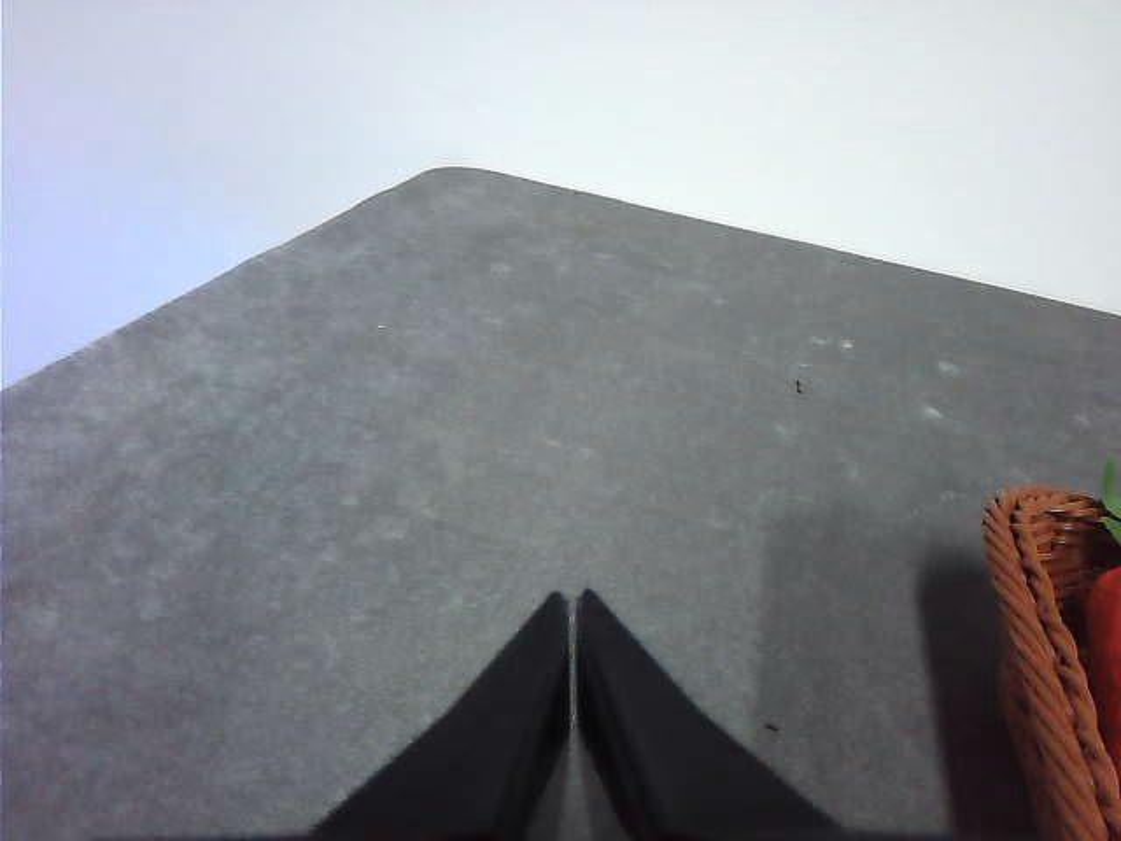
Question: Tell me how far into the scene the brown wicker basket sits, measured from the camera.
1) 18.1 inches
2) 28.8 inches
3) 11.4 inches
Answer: 3) 11.4 inches

